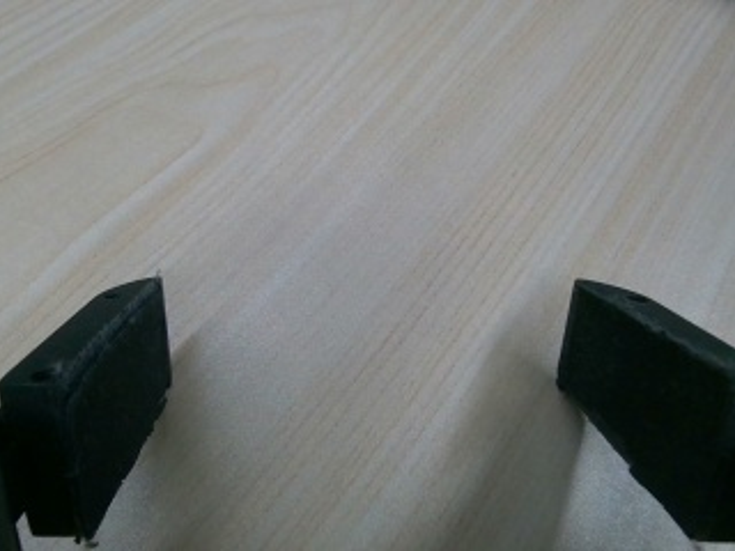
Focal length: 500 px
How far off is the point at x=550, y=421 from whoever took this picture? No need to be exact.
about 0.10 metres
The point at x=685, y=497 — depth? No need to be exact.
about 0.07 metres
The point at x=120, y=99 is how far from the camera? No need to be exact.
about 0.13 metres
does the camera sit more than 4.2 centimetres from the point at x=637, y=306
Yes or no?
yes
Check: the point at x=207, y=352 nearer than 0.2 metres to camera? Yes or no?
yes
